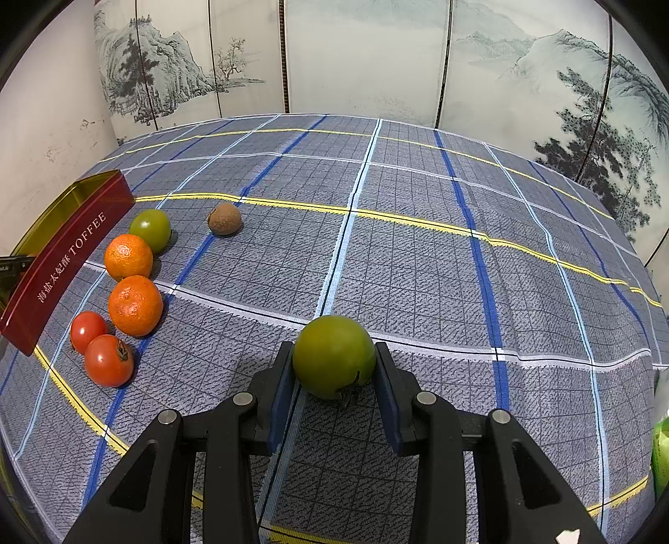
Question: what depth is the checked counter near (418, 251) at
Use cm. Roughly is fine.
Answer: 18

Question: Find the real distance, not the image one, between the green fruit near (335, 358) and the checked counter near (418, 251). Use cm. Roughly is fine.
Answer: 12

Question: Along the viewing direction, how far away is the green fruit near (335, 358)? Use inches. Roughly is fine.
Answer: 4

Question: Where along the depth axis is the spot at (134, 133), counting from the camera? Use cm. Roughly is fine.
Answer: 107

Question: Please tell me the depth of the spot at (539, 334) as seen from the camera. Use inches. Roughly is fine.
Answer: 5

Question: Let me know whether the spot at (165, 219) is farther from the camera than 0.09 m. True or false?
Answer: true

